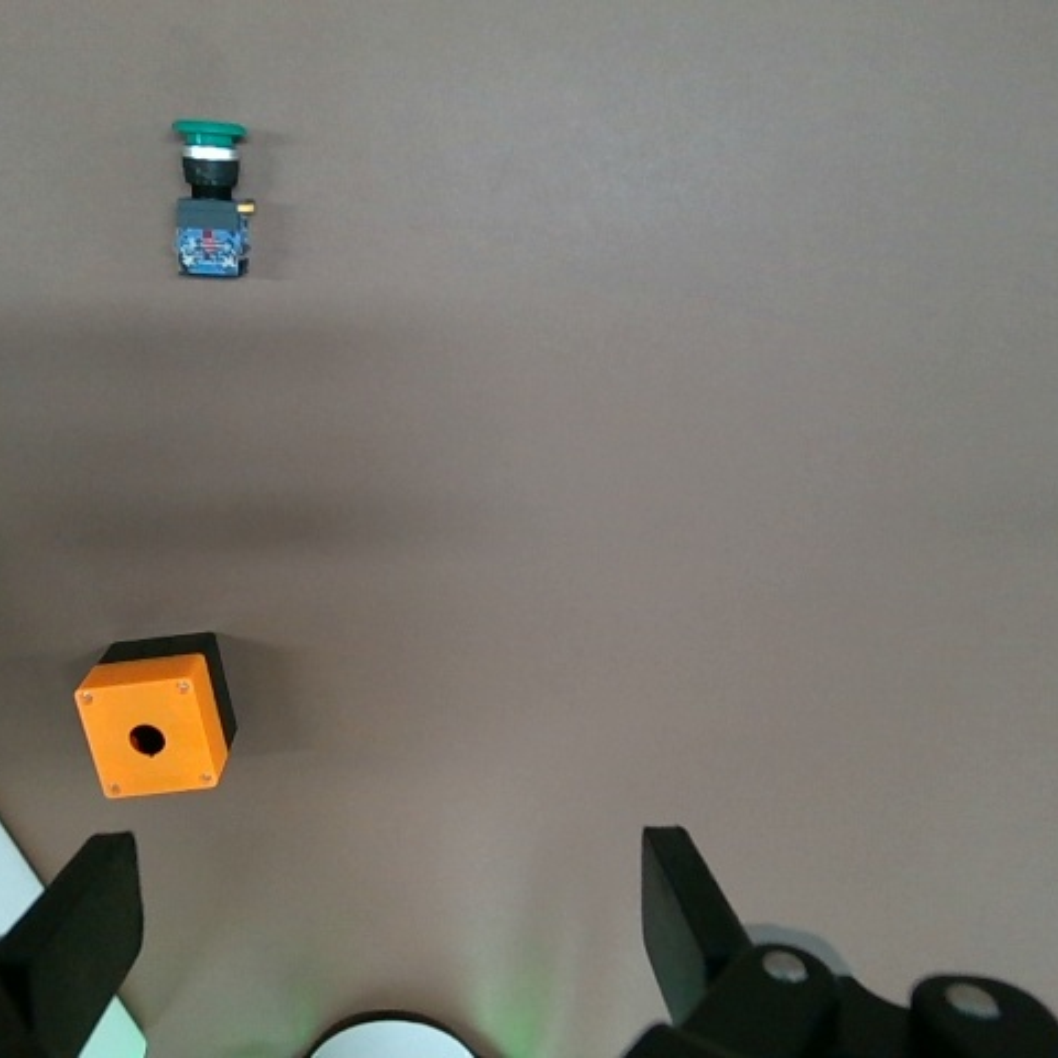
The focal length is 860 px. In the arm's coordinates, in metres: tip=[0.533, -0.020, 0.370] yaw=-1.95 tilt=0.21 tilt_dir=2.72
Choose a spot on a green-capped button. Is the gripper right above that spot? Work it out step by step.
Green-capped button: pixel (206, 197)
Spot straight below the gripper: (429, 433)
Error right in the image: about -0.119 m
Error up in the image: about 0.136 m
Image right, in the arm's axes = (cos(yaw), sin(yaw)) = (cos(-1.95), sin(-1.95)) = (-0.370, -0.929)
Image up, in the arm's axes = (-sin(yaw), cos(yaw)) = (0.929, -0.370)
Move = error right * image right + error up * image up = -0.119 * (-0.370, -0.929) + 0.136 * (0.929, -0.370) = (0.170, 0.060) m
Target = tip + move = (0.533, -0.020) + (0.170, 0.060) = (0.703, 0.040) m
Distance to move = sqrt(0.170^2 + 0.060^2) = 0.180 m
Lined up (within 0.02 m)? 0.180 >= 0.02, so no
